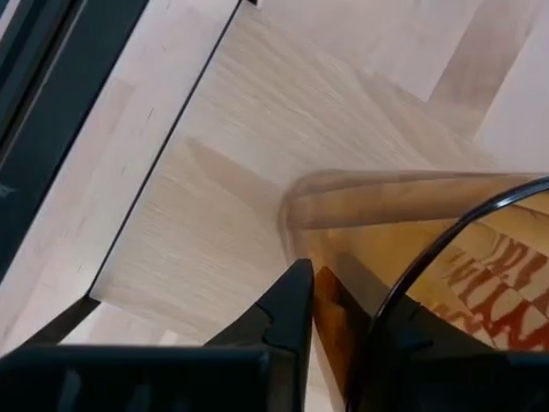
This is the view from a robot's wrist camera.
[request] Can you tell how far the spot at pixel (470, 28) is from the camera? Give it in m. Number only.
[reply] 0.273
[request] What's the z-distance of the spot at pixel (247, 153) from the camera? Give it in m. Number only.
[reply] 0.227
[request] Is the spot at pixel (270, 187) at a shallower depth than the spot at pixel (394, 49)? Reply YES or NO.
[reply] YES
[request] Work out how far the spot at pixel (259, 190) is from the camera's viewpoint. Give it in m. Number only.
[reply] 0.230
[request] Find the depth of the spot at pixel (92, 89). Give it in m. Number only.
[reply] 0.086
